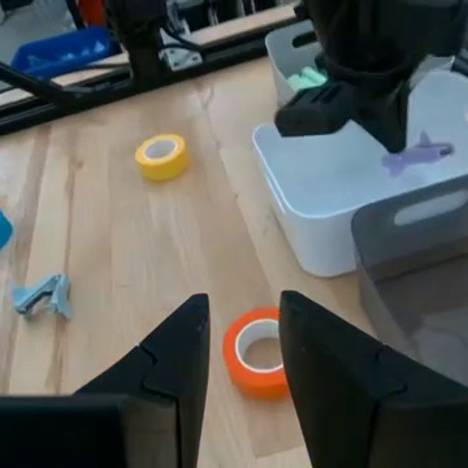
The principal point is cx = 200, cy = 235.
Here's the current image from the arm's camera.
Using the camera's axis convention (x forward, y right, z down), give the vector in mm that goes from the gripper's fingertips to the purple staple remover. (302, 212, -100)
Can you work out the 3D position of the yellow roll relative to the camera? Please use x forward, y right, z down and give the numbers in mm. (510, -48, -103)
